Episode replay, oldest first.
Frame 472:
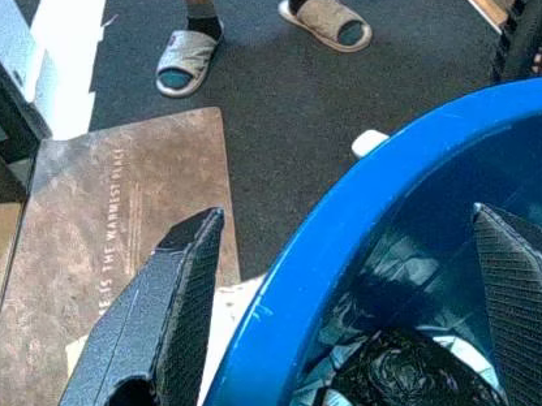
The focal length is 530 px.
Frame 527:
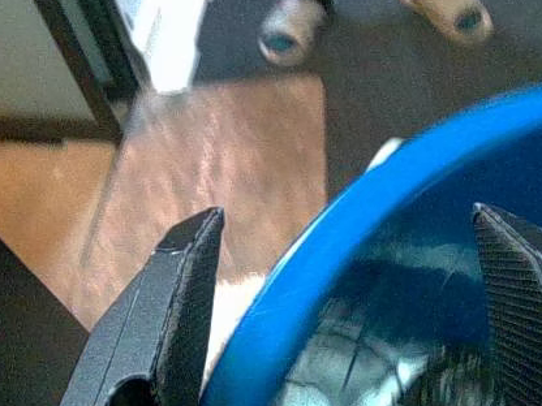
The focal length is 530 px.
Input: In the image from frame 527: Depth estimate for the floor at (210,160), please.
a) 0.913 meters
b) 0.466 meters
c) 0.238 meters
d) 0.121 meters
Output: a) 0.913 meters
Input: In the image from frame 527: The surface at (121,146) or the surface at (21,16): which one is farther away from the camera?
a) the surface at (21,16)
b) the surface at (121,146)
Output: b) the surface at (121,146)
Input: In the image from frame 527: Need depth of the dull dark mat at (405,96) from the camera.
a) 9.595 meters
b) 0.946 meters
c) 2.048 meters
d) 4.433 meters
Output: b) 0.946 meters
